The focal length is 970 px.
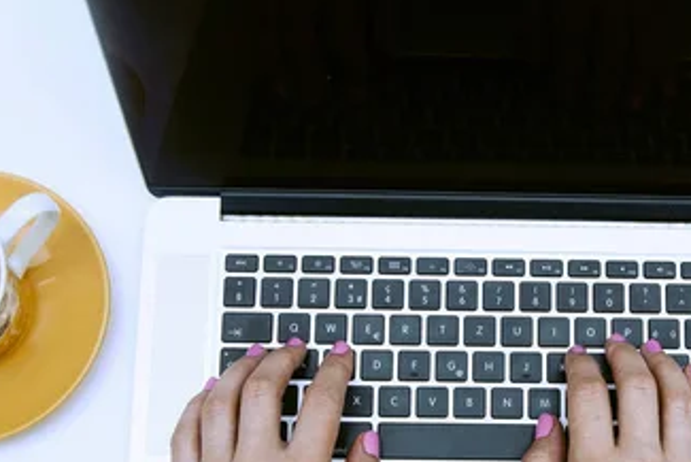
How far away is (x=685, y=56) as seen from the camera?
549 mm

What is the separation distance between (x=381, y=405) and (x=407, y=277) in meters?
0.09

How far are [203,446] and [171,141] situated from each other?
195 millimetres

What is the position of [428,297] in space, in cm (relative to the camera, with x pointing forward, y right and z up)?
(64, 6, -4)

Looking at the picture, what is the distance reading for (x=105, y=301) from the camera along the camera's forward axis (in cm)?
67

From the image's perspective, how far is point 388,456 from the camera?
619 millimetres

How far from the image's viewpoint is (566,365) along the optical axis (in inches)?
24.2

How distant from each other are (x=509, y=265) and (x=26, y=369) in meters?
0.33

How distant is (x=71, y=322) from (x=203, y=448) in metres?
0.13

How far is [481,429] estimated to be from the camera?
2.02ft

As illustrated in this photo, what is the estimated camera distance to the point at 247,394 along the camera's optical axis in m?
0.62

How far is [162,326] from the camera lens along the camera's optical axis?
65cm

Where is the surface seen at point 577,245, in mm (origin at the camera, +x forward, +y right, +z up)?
(646, 157, -10)

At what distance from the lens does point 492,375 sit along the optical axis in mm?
624

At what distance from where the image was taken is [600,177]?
2.05 ft

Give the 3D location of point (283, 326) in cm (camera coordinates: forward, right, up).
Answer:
(65, -4, -6)

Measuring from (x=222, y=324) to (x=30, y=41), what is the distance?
0.26 metres

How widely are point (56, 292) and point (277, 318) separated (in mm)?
153
